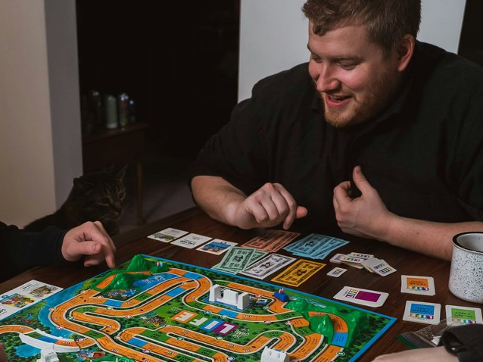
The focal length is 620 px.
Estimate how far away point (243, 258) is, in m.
1.58
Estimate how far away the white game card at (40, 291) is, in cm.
141.8
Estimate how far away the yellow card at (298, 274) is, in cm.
149.6
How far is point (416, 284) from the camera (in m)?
1.42
